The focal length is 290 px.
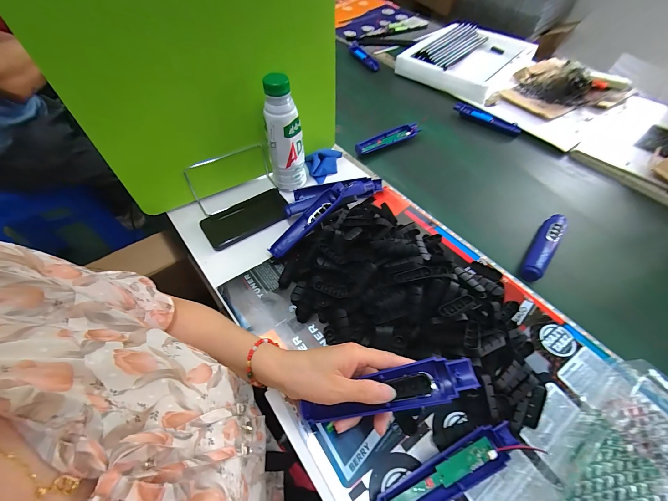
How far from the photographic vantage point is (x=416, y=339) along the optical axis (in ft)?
1.183

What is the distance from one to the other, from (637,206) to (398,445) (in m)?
0.723

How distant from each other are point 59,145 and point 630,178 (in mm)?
1520

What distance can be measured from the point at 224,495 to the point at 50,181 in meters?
1.142

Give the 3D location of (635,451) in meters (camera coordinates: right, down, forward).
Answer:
(0.331, 0.221, 0.316)

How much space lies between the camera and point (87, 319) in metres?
0.230

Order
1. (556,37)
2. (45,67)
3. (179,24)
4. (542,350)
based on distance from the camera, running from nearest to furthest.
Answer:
(179,24), (45,67), (542,350), (556,37)

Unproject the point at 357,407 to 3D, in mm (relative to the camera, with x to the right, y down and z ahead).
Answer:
(24, 158, 288)

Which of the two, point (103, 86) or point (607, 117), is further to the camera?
point (607, 117)

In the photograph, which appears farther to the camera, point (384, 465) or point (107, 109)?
point (107, 109)

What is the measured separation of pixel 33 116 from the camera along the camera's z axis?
2.831 ft

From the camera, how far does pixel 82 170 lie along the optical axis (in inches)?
36.88

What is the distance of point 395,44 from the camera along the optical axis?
3.526 feet

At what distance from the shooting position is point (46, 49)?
29.9 centimetres

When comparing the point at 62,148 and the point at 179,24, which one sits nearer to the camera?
the point at 179,24

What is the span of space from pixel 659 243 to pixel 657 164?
18.5cm

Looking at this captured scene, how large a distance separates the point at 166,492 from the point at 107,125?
0.414m

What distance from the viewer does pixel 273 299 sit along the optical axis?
1.435 ft

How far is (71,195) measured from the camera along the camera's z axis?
95.1cm

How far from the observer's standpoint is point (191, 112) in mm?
393

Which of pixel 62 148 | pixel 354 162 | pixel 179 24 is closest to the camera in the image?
pixel 179 24

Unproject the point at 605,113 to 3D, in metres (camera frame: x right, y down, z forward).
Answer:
(0.729, -0.369, 0.772)

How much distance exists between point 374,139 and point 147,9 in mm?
504
